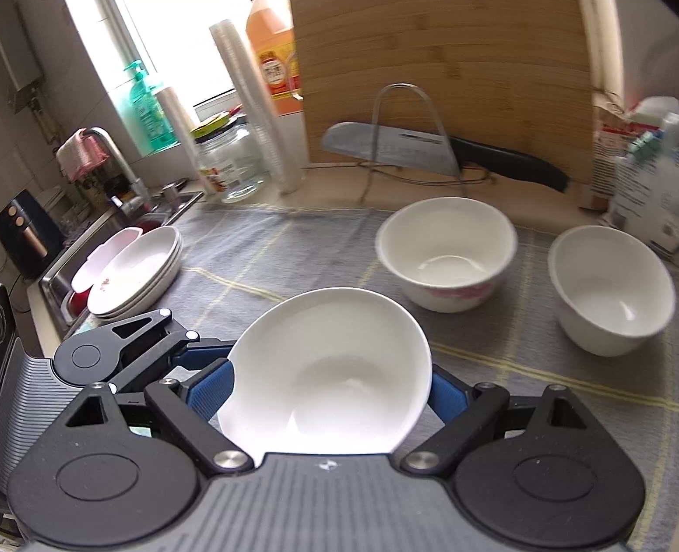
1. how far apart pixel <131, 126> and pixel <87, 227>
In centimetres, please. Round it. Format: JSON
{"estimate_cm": 42}
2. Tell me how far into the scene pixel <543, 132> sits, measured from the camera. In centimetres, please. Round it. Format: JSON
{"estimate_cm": 26}
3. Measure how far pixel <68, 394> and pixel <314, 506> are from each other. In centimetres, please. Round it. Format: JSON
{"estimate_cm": 14}
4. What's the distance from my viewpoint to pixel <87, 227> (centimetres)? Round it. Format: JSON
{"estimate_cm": 90}
